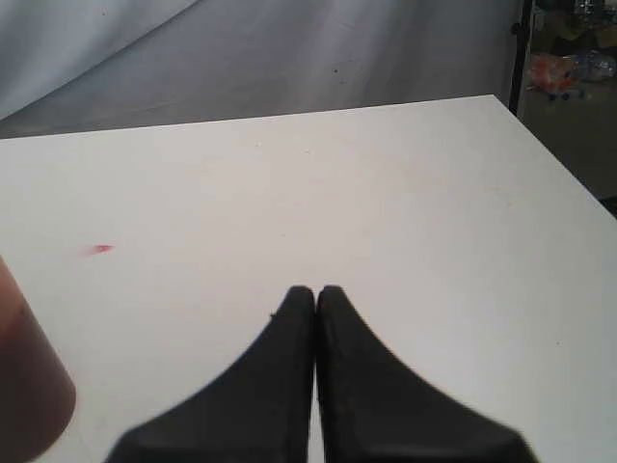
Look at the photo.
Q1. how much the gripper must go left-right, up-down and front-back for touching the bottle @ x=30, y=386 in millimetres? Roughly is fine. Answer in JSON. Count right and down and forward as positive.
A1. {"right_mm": -163, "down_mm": 120, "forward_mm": 129}

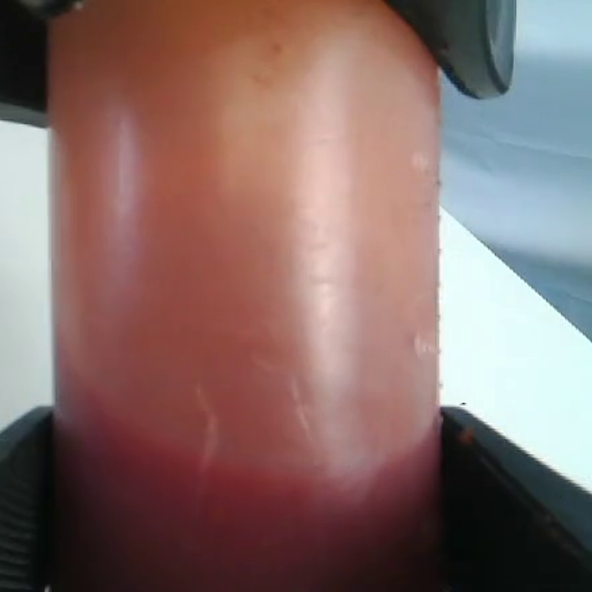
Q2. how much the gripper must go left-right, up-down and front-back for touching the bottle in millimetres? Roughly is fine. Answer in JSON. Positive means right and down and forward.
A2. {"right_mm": -1, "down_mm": -38, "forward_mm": -22}

